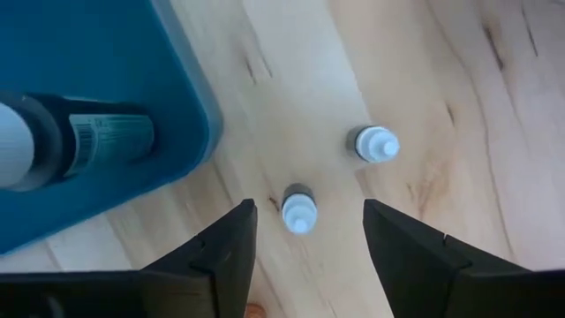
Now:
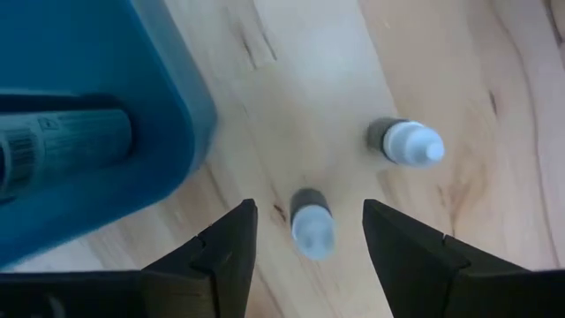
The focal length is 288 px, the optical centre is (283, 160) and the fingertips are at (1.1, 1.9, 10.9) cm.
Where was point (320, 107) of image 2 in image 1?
[307, 116]
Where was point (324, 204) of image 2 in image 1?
[310, 194]
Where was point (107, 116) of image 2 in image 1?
[137, 119]
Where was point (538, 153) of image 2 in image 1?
[489, 155]
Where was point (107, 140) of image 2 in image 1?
[137, 136]
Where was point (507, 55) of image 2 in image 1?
[459, 76]
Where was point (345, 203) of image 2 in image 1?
[329, 196]
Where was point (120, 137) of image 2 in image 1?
[146, 137]
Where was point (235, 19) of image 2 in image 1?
[239, 44]
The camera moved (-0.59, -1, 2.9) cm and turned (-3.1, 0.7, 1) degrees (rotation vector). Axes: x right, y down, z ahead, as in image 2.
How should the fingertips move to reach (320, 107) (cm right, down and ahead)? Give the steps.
Match in image 1: (307, 116)
Lens distortion: small
With the camera's turn undone = (307, 116) rotated by (3.1, -0.7, -1) degrees = (303, 100)
Parallax in x = 303 − 320 = -17 px
Pixels from centre = 303 − 283 = 20 px
Depth = (focal length × move right − pixels from centre × move ahead) / parallax = (288 × (-0.59) − 20 × 2.9) / (-17) = (-169.92 − 58) / (-17) = -227.92 / (-17) = 13.4 cm
Right of the camera = (x − centre x) × depth / focal length = (320 − 283) × 13.4 / 288 = 1.7 cm
Down from the camera = (y − centre y) × depth / focal length = (107 − 160) × 13.4 / 288 = -2.5 cm
From the fingertips = (right, down, depth) − fingertips = (1.7, -2.5, 13.4) − (1.1, 1.9, 10.9) = (0.6, -4.4, 2.5) cm
Between the fingers? no
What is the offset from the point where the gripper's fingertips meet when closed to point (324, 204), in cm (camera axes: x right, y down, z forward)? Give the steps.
Match in image 1: (310, 194)
Lens distortion: small
With the camera's turn undone = (310, 194) rotated by (3.1, -0.7, -1) degrees = (307, 178)
Parallax in y = 178 − 204 = -26 px
Pixels from centre = 178 − 160 = 18 px
Depth = (focal length × move down − pixels from centre × move ahead) / parallax = (288 × (-1) − 18 × 2.9) / (-26) = (-288 − 52.2) / (-26) = -340.2 / (-26) = 13.1 cm
Right of the camera = (x − centre x) × depth / focal length = (324 − 283) × 13.1 / 288 = 1.9 cm
Down from the camera = (y − centre y) × depth / focal length = (204 − 160) × 13.1 / 288 = 2.0 cm
From the fingertips = (right, down, depth) − fingertips = (1.9, 2.0, 13.1) − (1.1, 1.9, 10.9) = (0.8, 0.1, 2.2) cm
Between the fingers? no
